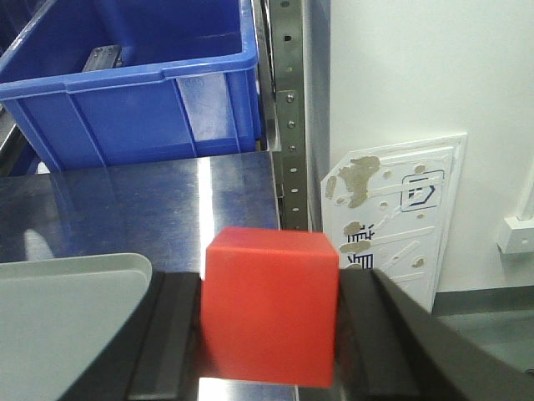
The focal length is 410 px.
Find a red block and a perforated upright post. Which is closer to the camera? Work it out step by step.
Red block: pixel (271, 313), depth: about 9.7 cm
Perforated upright post: pixel (288, 109), depth: about 70.8 cm
Depths: 9.7 < 70.8
Closer to the camera: red block
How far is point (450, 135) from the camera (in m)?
0.876
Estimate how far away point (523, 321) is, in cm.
129.9
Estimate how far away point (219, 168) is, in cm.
55.5
